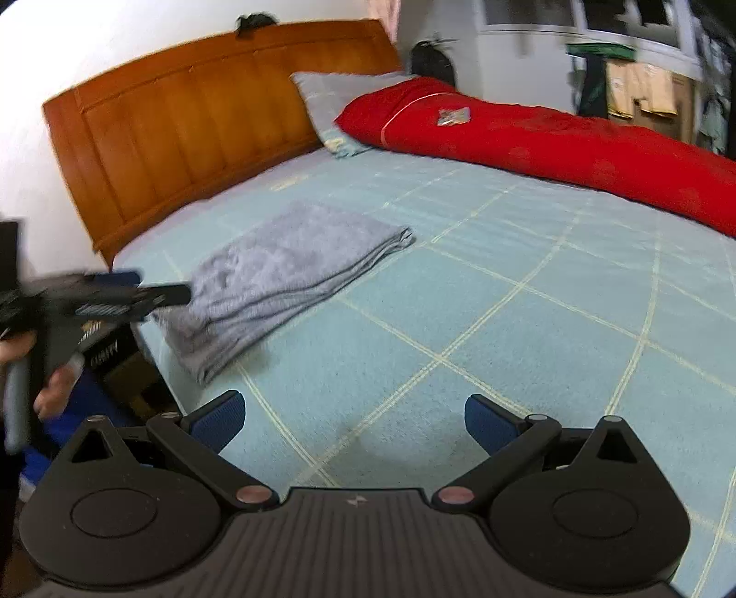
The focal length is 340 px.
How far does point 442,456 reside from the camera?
230mm

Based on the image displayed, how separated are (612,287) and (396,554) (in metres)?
0.42

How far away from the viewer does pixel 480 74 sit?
6.438 feet

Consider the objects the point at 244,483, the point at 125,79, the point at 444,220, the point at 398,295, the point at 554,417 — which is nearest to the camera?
the point at 244,483

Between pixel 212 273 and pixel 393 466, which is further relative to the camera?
pixel 212 273

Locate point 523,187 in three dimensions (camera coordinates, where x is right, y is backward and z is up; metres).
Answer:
(0.334, -0.595, 0.261)

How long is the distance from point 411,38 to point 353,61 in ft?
2.11

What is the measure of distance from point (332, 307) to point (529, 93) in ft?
8.06

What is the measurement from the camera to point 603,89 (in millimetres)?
1051

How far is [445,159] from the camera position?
2.649ft

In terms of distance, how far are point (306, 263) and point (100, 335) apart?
31.47 inches

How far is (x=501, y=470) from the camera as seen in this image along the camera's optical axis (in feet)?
0.21

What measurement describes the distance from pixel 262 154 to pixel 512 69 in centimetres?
202.1

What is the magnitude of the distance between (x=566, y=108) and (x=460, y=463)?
98.47 inches

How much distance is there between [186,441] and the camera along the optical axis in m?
0.07

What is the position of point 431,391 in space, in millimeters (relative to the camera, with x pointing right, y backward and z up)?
(61, -277, -63)

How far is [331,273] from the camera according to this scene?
1.326 feet

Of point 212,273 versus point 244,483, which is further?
point 212,273

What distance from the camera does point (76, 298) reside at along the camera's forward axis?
166mm

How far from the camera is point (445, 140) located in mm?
778

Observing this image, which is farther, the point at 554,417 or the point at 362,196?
the point at 362,196

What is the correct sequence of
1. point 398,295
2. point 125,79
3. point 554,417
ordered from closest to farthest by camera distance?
1. point 554,417
2. point 398,295
3. point 125,79

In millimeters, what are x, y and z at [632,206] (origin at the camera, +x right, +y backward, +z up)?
(533, -475, 214)
